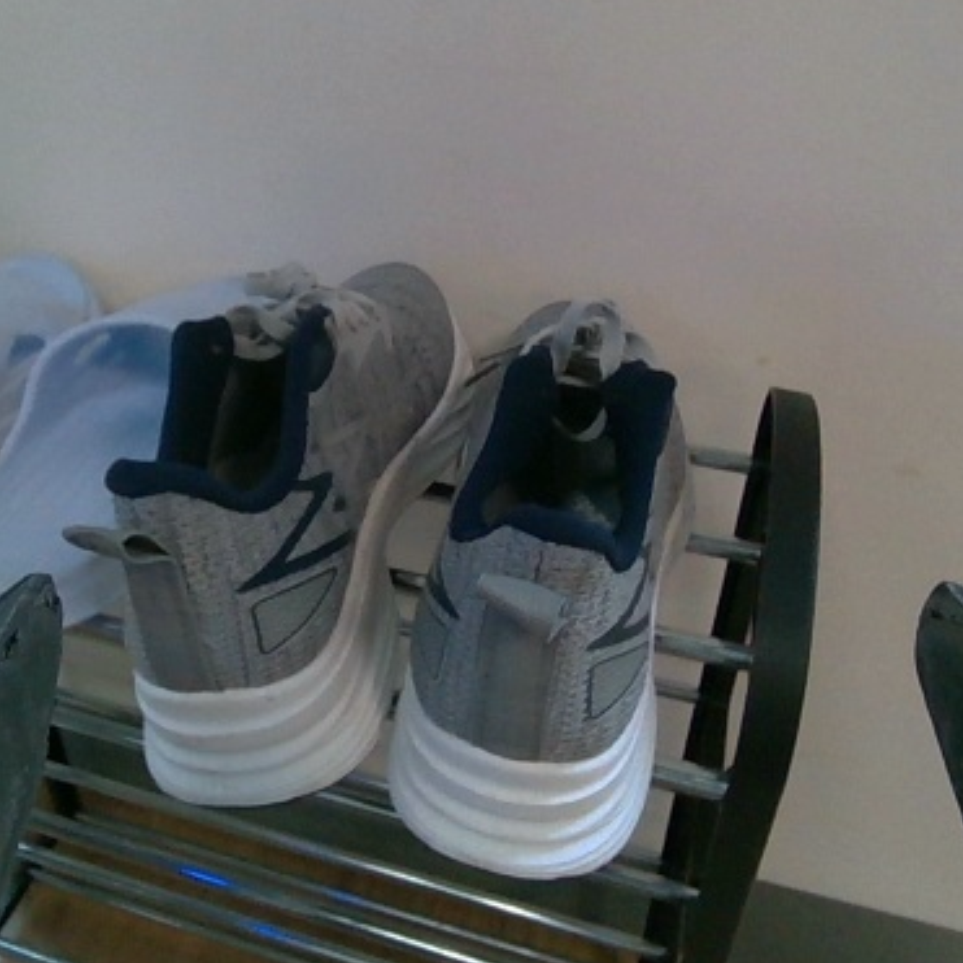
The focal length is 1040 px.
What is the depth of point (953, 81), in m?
0.404
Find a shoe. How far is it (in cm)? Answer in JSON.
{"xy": [523, 735], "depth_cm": 28.1}
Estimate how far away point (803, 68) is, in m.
0.418
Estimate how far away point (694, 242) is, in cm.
46.5
